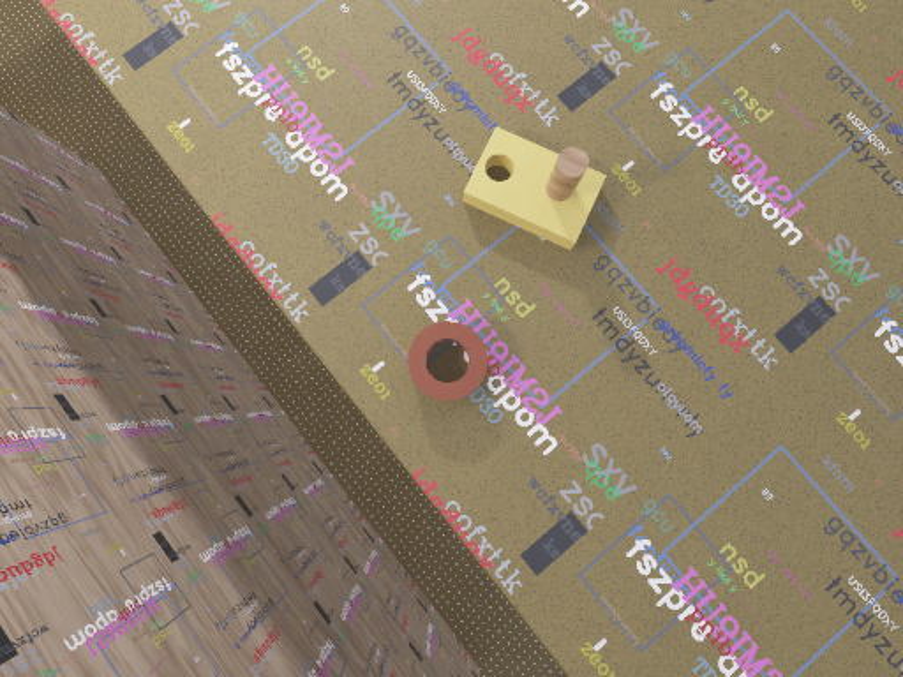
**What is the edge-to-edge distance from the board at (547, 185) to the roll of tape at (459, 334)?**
9.2 cm

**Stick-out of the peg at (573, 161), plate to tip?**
4.0 cm

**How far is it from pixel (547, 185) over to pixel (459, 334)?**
12.8 cm

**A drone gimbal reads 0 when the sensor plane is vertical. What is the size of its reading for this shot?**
83°

